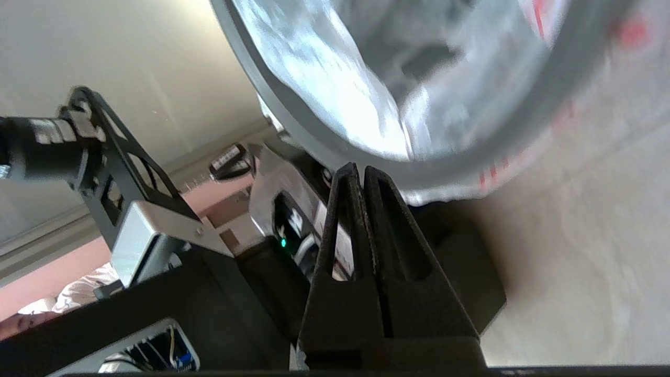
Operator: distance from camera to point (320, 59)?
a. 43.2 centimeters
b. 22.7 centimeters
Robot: b. 22.7 centimeters
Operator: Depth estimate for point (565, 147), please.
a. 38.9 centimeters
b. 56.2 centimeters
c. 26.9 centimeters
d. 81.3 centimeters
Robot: a. 38.9 centimeters
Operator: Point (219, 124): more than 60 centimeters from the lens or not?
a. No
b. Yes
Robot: b. Yes
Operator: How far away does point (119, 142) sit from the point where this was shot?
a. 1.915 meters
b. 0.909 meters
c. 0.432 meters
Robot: c. 0.432 meters
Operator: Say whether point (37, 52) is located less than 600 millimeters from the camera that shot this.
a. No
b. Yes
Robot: a. No
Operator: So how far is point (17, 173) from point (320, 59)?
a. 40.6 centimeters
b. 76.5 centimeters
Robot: a. 40.6 centimeters
